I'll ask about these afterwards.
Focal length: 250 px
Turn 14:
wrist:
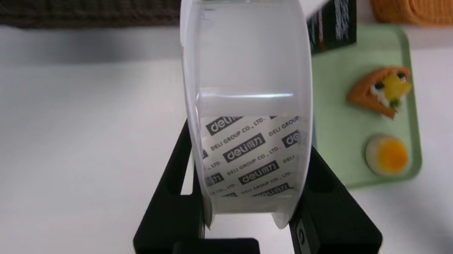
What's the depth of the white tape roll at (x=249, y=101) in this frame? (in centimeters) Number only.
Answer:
7.7
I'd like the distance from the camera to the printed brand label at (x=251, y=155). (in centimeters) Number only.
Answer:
8.0
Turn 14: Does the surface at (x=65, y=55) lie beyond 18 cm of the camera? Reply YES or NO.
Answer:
YES.
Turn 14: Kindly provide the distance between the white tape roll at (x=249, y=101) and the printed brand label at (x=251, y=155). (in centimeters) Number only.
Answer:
1.7
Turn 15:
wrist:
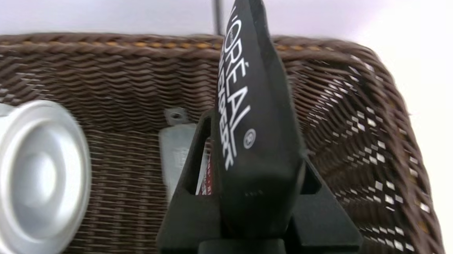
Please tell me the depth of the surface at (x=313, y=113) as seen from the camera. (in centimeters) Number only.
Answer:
20.7
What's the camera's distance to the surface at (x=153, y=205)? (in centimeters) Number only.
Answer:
21.8
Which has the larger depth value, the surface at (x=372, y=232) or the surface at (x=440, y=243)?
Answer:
surface at (x=372, y=232)
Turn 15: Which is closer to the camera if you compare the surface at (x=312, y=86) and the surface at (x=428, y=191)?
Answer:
surface at (x=428, y=191)
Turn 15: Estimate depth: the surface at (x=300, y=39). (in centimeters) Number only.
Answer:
16.7
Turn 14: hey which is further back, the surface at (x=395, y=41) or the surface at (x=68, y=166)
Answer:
surface at (x=395, y=41)
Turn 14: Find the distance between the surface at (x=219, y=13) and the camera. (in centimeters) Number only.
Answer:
8.8
